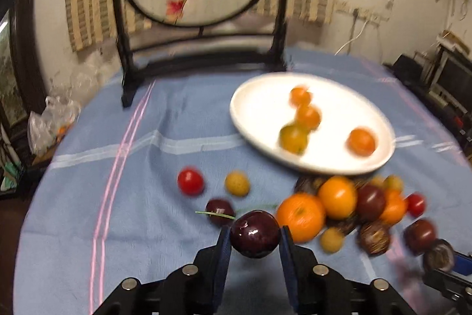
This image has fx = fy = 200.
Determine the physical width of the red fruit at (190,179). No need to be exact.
3 centimeters
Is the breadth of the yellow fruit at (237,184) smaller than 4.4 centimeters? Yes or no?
Yes
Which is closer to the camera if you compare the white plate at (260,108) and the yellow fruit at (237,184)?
The yellow fruit
